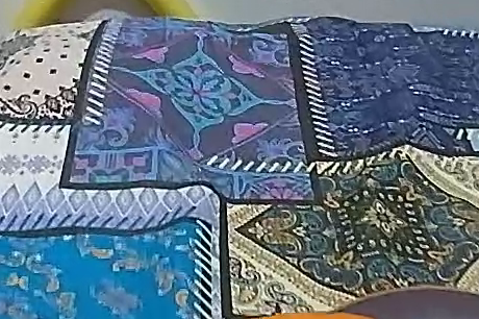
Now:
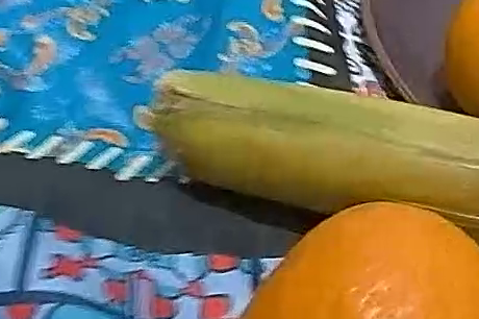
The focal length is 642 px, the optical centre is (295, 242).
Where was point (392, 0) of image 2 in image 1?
out of view
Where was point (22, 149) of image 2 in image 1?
out of view
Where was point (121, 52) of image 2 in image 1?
out of view
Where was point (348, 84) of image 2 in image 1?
out of view
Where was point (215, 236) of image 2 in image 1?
out of view
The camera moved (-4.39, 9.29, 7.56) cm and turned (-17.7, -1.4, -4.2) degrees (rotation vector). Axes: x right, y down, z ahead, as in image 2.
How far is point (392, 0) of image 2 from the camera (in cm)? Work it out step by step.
Same point in image 1: out of view, so can't triangulate
Depth ~ 23.4 cm
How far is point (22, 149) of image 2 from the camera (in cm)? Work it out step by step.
Same point in image 1: out of view, so can't triangulate
Depth ~ 18.5 cm
